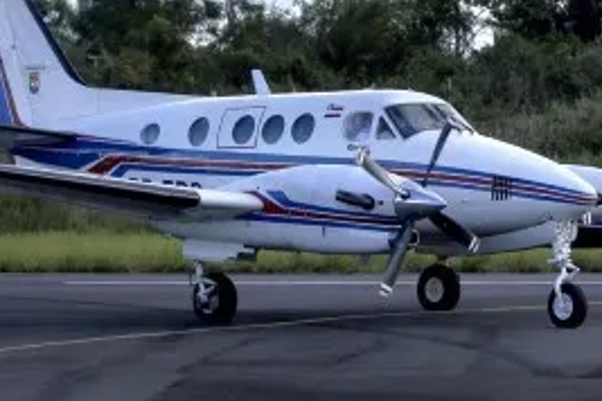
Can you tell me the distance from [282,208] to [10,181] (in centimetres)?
320

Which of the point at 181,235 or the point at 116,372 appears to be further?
the point at 181,235

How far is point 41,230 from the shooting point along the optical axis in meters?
44.2

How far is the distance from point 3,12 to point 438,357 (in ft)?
38.4

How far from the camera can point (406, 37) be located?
62.5m

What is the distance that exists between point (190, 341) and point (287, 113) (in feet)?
13.7

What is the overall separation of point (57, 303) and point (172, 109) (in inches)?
122

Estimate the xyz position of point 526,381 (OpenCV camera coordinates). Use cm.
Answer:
(188, 151, 1648)

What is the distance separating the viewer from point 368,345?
65.5 feet

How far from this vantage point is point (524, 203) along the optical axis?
2176 cm

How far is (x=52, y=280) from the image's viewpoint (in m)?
31.7

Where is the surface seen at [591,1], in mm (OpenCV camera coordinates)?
(9138, -6272, 61760)

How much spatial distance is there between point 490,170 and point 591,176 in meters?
1.95

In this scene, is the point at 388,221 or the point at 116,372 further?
the point at 388,221

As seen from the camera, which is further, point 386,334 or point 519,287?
point 519,287

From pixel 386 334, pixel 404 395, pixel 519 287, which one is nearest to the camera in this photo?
pixel 404 395

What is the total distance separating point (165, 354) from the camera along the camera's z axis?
19.5 m

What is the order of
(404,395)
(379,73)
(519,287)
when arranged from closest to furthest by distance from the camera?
(404,395), (519,287), (379,73)

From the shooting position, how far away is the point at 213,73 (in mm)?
59693

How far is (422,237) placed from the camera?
73.7 ft

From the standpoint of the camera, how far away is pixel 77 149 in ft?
86.6

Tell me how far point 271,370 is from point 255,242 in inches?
211

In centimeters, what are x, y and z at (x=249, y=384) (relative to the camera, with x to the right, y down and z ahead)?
(-43, 154, 1679)
